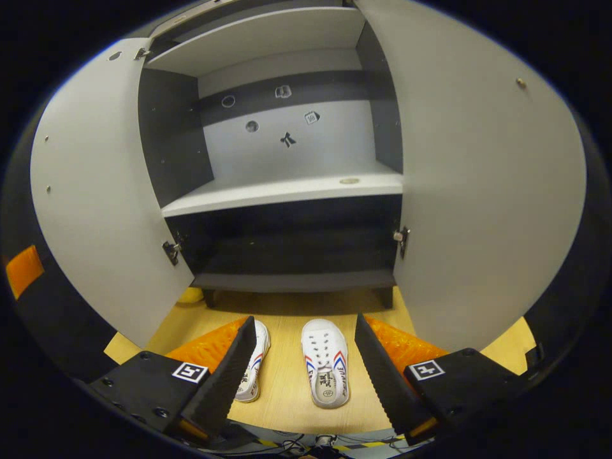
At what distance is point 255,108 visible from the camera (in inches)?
18.32

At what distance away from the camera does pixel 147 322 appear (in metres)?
0.249

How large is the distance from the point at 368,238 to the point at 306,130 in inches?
14.52

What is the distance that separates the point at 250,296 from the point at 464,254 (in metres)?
0.497

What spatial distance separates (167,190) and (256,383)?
1.562ft

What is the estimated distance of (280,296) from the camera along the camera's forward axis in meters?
0.494

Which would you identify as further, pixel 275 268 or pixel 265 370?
pixel 275 268

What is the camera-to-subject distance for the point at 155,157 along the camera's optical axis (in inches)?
12.78

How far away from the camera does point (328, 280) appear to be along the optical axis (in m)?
0.374

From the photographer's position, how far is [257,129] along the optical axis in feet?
1.639

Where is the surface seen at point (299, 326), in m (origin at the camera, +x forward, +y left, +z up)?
(0.398, 0.014, -0.241)

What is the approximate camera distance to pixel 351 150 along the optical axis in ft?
1.692

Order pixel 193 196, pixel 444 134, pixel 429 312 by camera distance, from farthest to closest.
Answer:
pixel 193 196 > pixel 429 312 > pixel 444 134

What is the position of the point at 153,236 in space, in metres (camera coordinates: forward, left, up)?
(0.316, 0.299, -0.014)

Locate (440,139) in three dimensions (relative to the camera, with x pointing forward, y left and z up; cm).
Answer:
(15.3, -13.7, 10.5)

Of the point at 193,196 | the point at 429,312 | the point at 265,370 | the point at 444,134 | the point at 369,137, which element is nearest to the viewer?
the point at 444,134

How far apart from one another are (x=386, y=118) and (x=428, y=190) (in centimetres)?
24.3

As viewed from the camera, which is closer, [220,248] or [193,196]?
[193,196]

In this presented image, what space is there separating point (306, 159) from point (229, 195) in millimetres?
284

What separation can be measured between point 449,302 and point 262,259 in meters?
0.399

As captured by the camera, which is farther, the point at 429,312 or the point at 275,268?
the point at 275,268

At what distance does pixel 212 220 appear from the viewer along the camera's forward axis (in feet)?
1.792

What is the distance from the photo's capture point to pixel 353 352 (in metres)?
0.316
